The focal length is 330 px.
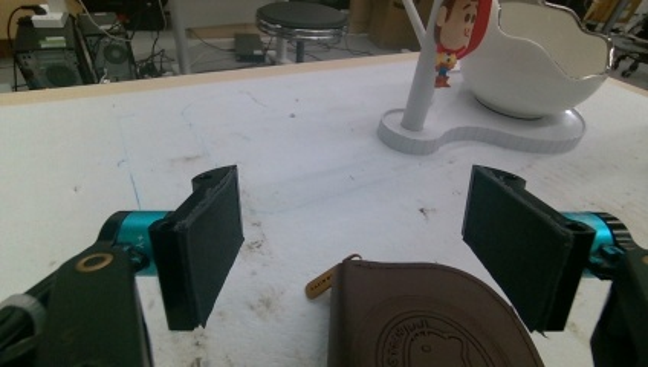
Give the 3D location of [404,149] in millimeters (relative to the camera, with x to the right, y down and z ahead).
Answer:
(71, -29, 288)

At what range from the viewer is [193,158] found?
25.0 centimetres

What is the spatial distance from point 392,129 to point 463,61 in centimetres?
12.0

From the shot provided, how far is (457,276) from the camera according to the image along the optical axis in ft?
0.518

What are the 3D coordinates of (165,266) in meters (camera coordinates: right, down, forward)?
(-0.033, 0.018, 0.069)

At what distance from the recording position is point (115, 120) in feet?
0.917

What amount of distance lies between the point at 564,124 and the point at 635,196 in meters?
0.099

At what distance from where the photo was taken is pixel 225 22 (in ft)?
5.369

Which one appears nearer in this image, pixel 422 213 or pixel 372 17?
pixel 422 213

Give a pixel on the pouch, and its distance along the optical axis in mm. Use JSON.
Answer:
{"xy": [424, 317], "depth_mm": 137}

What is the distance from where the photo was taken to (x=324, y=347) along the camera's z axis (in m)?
0.150

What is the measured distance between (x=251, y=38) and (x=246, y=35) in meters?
0.049

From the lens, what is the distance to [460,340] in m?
0.131

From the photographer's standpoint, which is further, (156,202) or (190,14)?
(190,14)

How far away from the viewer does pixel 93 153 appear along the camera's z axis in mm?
242

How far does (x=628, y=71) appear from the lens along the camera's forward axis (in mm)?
2792

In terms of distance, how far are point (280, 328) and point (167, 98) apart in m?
0.255

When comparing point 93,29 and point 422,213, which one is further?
point 93,29
